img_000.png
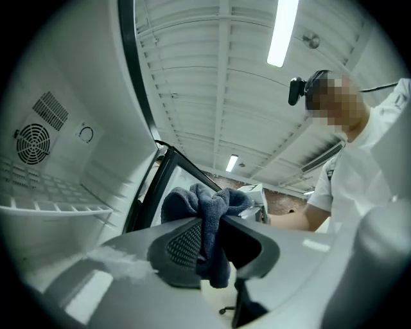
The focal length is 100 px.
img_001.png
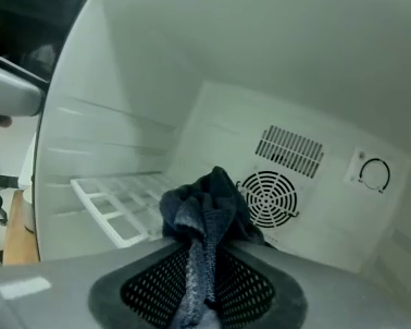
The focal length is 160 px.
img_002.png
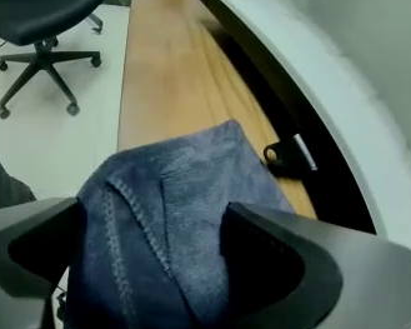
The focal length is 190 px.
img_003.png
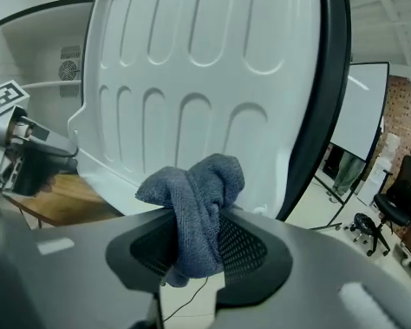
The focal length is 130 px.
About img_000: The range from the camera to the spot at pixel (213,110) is 1.917 m.
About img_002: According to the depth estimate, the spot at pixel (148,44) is 0.153 m from the camera.
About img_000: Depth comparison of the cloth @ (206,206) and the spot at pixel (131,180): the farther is the spot at pixel (131,180).
